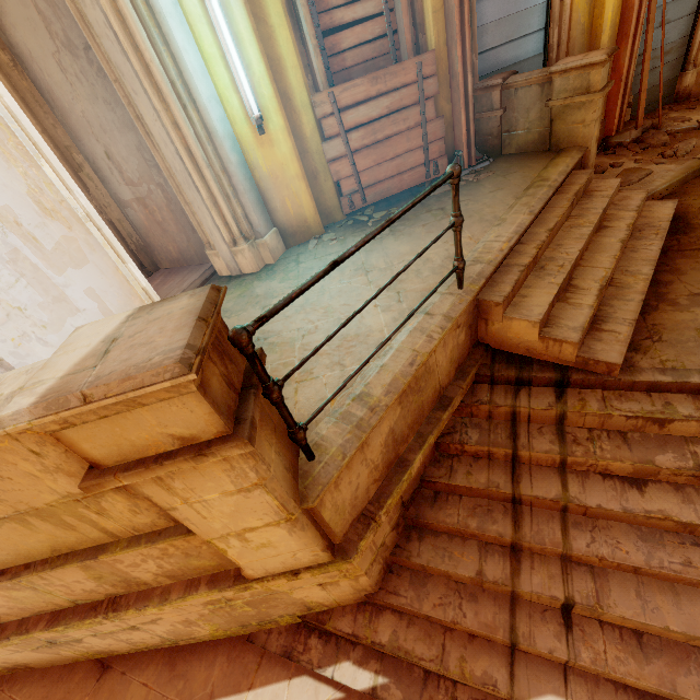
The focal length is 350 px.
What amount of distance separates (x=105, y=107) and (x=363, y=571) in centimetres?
560

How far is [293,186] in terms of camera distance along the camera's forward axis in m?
4.52

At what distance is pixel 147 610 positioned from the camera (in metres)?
2.43

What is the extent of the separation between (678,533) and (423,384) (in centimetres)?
207

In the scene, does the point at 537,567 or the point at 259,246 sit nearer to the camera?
the point at 537,567

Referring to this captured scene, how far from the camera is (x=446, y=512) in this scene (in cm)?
304

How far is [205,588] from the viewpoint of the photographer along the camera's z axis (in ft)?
7.88

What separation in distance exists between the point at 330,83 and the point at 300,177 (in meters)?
1.21

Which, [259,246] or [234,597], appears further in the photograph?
[259,246]

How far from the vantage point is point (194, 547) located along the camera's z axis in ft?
7.22

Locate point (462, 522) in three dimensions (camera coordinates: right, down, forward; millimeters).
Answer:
(945, 1453, 2951)

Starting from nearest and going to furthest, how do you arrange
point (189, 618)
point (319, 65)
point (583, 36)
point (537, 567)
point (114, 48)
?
point (537, 567)
point (189, 618)
point (114, 48)
point (319, 65)
point (583, 36)

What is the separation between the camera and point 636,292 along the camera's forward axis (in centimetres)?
321

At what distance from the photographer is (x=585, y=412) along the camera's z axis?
9.15ft

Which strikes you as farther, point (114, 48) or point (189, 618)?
point (114, 48)

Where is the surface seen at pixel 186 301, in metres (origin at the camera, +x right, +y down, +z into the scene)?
(-0.70, -0.21, 1.49)

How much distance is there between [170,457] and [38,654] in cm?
353

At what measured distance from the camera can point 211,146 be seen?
3.86 metres

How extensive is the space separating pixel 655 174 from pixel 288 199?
16.4 feet

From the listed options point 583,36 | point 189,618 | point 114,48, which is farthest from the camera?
point 583,36

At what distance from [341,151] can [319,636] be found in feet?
18.0

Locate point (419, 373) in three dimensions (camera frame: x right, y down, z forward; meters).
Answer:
(0.52, 0.18, 2.64)

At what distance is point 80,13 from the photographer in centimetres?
320
